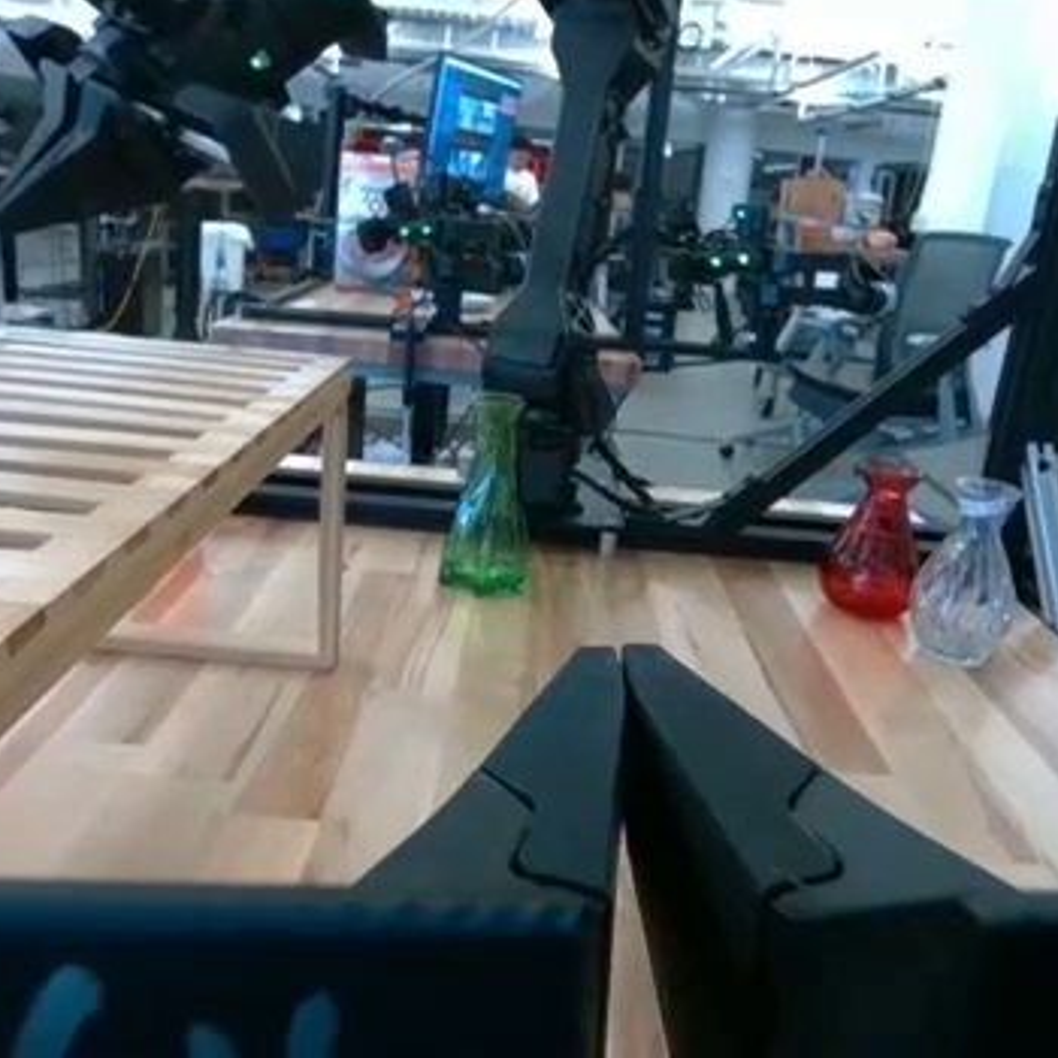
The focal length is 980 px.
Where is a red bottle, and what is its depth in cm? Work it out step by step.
Pixel: (872, 557)
Endpoints: (869, 464), (869, 618)
Apparent span = 618 - 464 = 154 px
Real span ≈ 10.7 cm
Distance from the camera = focal length × real span / apparent span = 980 × 10.7 / 154 = 68.1 cm
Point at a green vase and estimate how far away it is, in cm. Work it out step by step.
Pixel: (488, 554)
Endpoints: (483, 394), (483, 593)
Apparent span = 593 - 394 = 199 px
Real span ≈ 14.0 cm
Distance from the camera = focal length × real span / apparent span = 980 × 14.0 / 199 = 68.9 cm
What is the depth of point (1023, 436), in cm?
72.8
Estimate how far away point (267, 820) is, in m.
0.40
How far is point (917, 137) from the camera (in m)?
4.41
